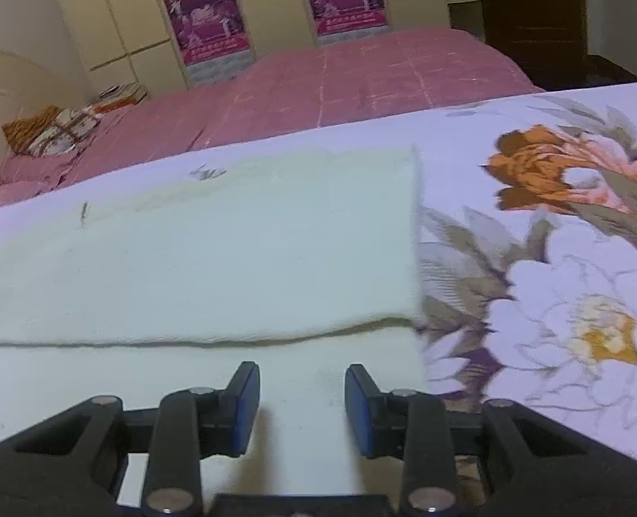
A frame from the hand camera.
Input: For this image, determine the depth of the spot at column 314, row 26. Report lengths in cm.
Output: Depth: 211.5 cm.
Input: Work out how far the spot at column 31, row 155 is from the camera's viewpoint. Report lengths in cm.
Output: It's about 147.3 cm away.
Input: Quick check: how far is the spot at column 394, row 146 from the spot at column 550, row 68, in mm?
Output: Around 3015 mm, point to point.
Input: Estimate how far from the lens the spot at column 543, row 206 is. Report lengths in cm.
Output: I'd estimate 23.5 cm.
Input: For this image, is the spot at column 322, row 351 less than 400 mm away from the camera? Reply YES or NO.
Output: YES
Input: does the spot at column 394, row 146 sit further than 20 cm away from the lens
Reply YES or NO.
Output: YES
